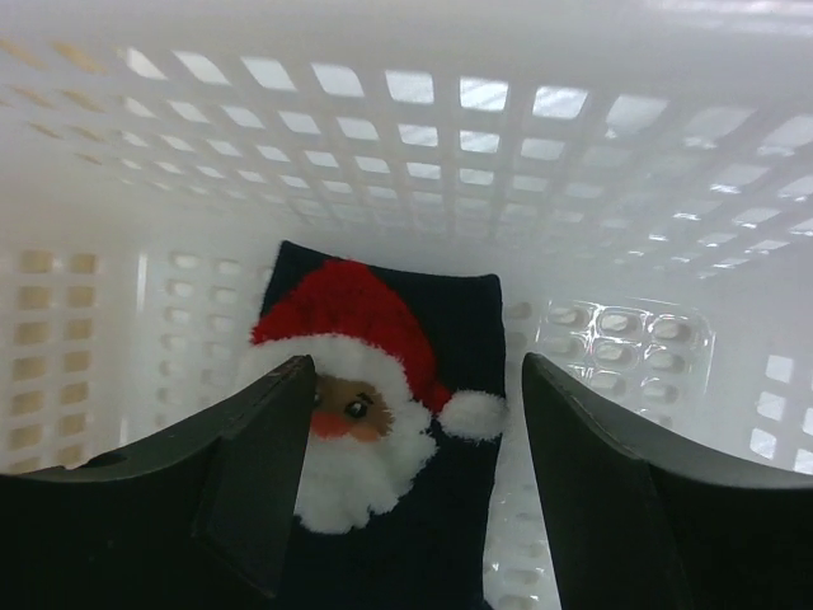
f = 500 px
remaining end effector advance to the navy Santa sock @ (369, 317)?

1.0 cm

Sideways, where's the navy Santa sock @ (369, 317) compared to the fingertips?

left by 1.4 cm

